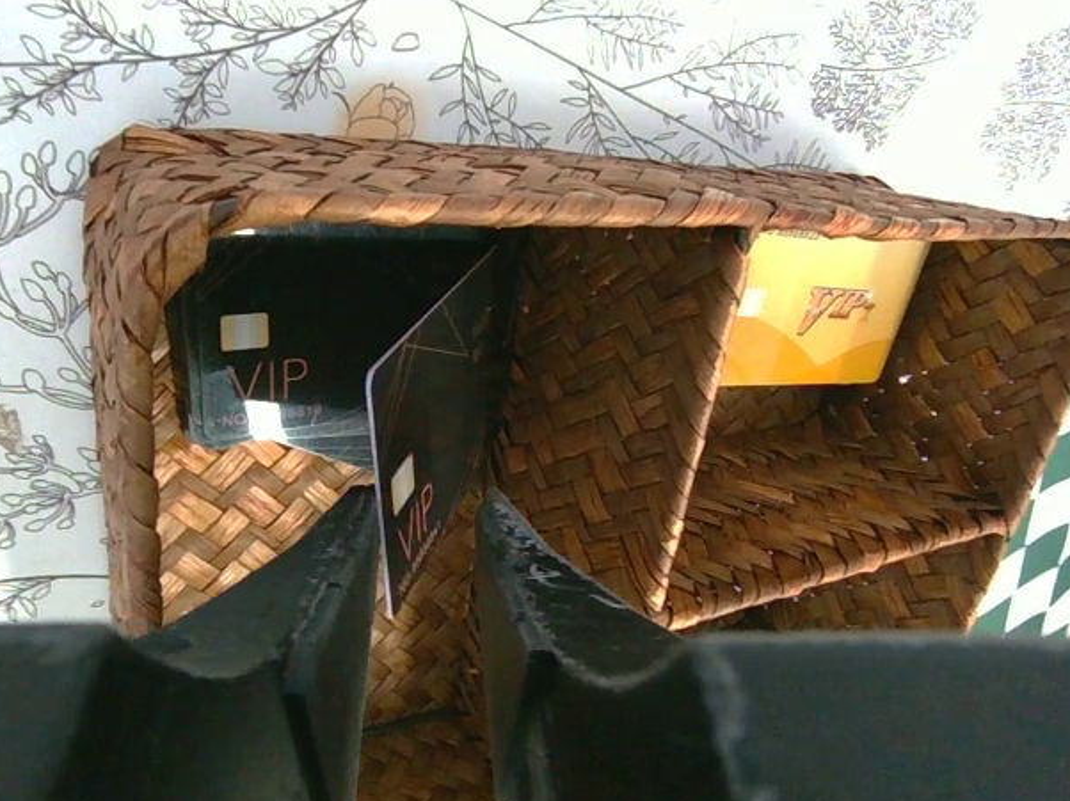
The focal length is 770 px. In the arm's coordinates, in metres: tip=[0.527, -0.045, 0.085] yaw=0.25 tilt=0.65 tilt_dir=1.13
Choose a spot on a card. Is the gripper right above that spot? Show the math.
Card: pixel (434, 352)
Going straight down, the gripper lands at: (338, 411)
Gap right in the picture ≈ 0.010 m
Gap up in the picture ≈ 0.024 m
Picture right, in the arm's axes = (cos(yaw), sin(yaw)) = (cos(0.25), sin(0.25)) = (0.969, 0.247)
Picture up, in the arm's axes = (-sin(yaw), cos(yaw)) = (-0.247, 0.969)
Move = gap right × picture right + gap up × picture up = 0.010 × (0.969, 0.247) + 0.024 × (-0.247, 0.969) = (0.004, 0.026) m
New position = tip + move = (0.527, -0.045) + (0.004, 0.026) = (0.531, -0.019) m
Distance to move = √(0.004² + 0.026²) = 0.026 m
Lined up (within 0.02 m)? 0.026 ≥ 0.02, so no
